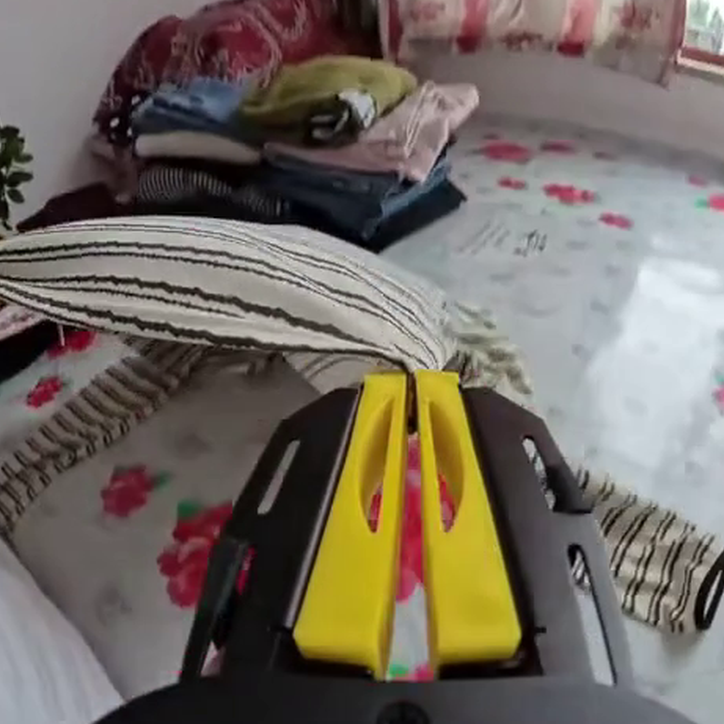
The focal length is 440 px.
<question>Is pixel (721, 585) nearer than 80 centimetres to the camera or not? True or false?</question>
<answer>true</answer>
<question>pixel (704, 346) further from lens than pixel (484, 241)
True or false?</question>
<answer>false</answer>
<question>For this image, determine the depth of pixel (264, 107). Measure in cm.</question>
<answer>~97.2 centimetres</answer>
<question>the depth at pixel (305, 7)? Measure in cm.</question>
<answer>~162.1 centimetres</answer>
